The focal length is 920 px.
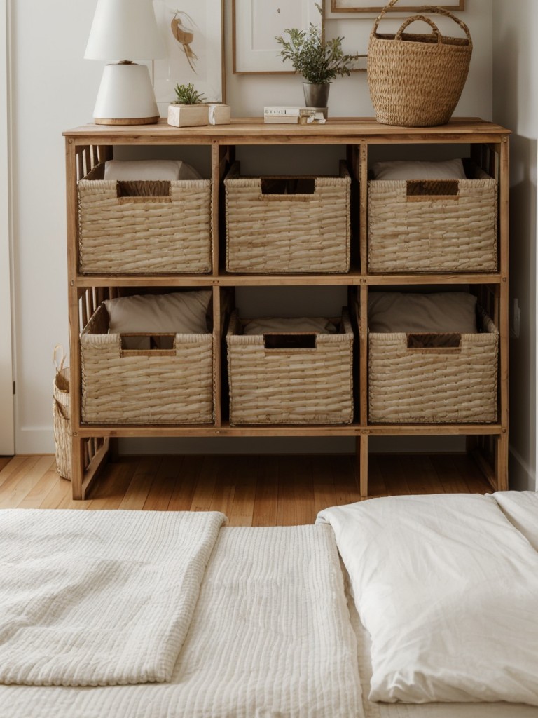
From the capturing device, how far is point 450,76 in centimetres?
285

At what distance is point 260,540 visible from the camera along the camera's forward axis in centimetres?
166

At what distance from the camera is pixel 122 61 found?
314 centimetres

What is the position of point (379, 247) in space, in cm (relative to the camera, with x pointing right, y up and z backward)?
(35, 35, -289)

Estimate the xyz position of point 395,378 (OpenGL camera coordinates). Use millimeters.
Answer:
(404, -62, -2939)

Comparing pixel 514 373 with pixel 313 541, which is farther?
pixel 514 373

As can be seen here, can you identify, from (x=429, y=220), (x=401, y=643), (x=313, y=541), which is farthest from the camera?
(x=429, y=220)

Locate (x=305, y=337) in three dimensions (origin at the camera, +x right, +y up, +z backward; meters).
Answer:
(0.12, 0.07, -3.17)

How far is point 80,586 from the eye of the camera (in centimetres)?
143

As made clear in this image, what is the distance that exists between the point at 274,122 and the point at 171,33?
57 cm

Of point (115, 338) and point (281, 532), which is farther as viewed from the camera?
point (115, 338)

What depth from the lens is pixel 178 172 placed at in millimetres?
2998

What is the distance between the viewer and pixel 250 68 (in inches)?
130

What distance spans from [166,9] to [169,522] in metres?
2.18

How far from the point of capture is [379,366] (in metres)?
2.94

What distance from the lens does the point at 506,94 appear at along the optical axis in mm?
3129

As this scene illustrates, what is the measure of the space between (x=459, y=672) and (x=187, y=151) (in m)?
2.56

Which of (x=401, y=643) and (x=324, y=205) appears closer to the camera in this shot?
(x=401, y=643)

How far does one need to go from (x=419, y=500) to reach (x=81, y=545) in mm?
599

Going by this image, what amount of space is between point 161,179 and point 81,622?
189 cm

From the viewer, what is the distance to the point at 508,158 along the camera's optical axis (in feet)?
9.58

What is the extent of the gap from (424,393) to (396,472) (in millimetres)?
468

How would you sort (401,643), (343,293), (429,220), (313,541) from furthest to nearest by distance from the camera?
(343,293) > (429,220) > (313,541) > (401,643)
